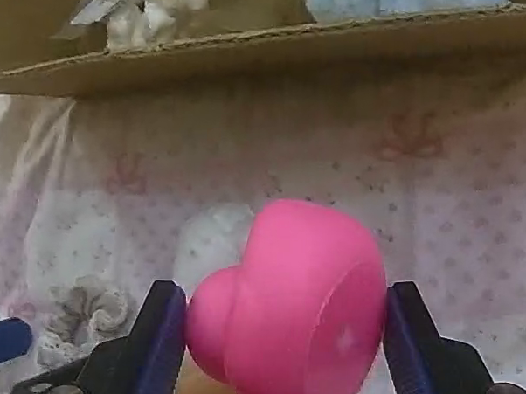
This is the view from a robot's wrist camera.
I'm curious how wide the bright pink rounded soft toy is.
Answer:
4.2 cm.
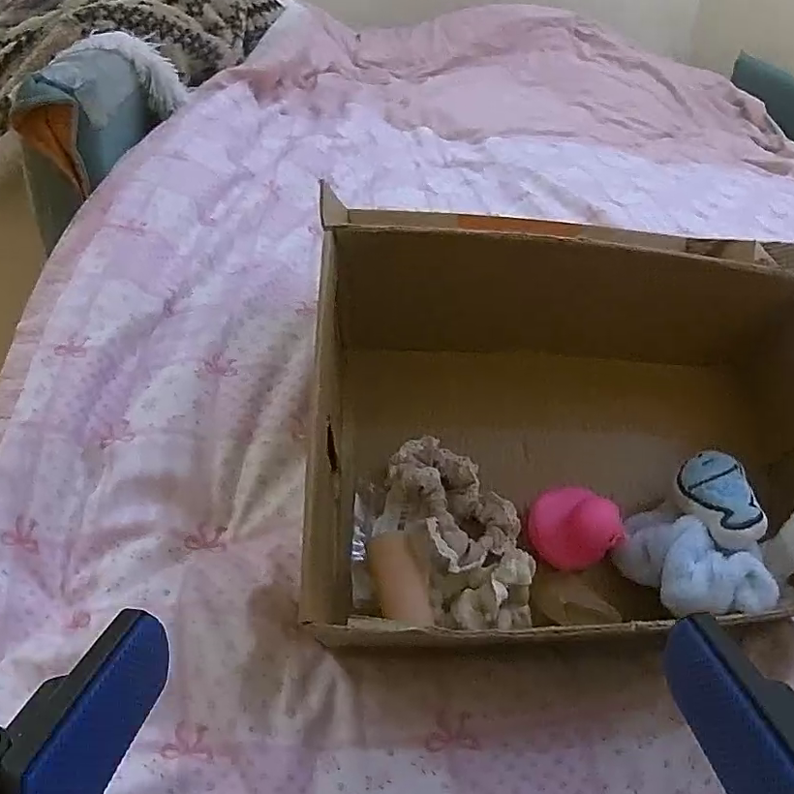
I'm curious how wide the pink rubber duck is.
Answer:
5.0 cm.
